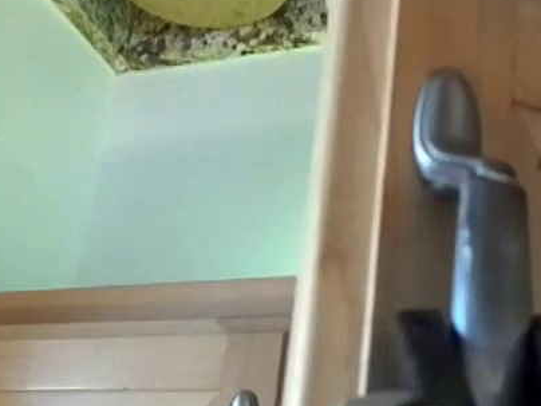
- I'd like the distance from the camera to the silver bar handle at (492, 248).
(1) 9.5 cm (2) 30.7 cm (3) 17.0 cm (4) 5.3 cm
- (3) 17.0 cm
- I'd like the distance from the camera to the point at (453, 385).
(1) 19.9 cm (2) 9.9 cm (3) 14.0 cm
- (3) 14.0 cm
- I'd like the distance from the camera to the point at (109, 239).
(1) 30.2 cm (2) 53.2 cm (3) 93.8 cm
- (3) 93.8 cm
- I'd like the distance from the camera to the point at (504, 48).
(1) 21.2 cm (2) 39.0 cm
- (1) 21.2 cm
